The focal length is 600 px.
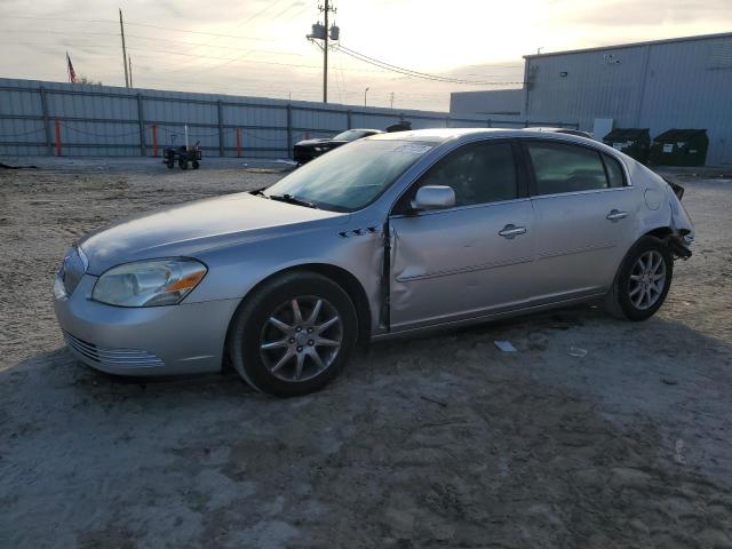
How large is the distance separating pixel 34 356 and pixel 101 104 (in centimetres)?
2350

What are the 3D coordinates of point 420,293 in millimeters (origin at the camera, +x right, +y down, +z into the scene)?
(339, 118, 3725)

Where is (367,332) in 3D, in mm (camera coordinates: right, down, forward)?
(10, 352, 3641)

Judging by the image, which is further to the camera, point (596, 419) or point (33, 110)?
point (33, 110)

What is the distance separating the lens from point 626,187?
15.5 feet

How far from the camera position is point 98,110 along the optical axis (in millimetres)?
24375

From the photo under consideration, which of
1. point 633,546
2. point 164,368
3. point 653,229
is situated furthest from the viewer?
point 653,229

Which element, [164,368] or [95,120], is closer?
[164,368]

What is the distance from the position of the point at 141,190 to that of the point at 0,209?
3.72m

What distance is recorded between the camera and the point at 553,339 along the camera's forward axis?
444 cm

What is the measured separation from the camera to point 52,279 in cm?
568

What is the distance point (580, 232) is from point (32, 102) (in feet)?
79.1

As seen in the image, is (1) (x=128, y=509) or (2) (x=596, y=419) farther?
(2) (x=596, y=419)

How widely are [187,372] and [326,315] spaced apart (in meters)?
0.82

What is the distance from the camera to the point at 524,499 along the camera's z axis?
8.27ft

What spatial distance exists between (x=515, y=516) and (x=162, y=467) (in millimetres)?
1556

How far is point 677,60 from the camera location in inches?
1364

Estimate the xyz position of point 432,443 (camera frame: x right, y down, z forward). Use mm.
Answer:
(330, 833, 2949)

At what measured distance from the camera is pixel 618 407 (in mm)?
3361

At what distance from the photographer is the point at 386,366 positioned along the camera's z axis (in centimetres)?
388

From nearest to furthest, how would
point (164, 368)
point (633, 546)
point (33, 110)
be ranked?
point (633, 546), point (164, 368), point (33, 110)

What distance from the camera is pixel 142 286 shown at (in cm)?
307

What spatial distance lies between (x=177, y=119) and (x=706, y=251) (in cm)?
2343
